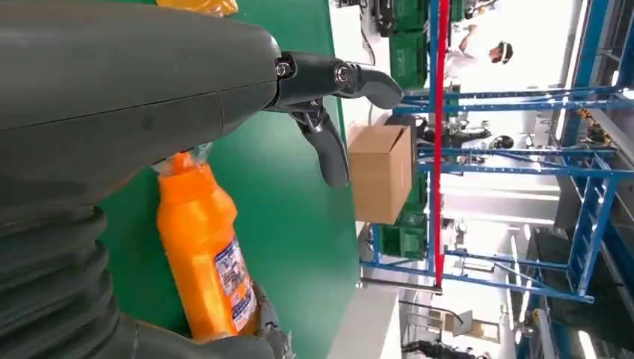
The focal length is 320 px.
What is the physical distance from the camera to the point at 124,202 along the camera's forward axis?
0.941 ft

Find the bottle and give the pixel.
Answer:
(205, 262)

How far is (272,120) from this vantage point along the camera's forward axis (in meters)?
0.48
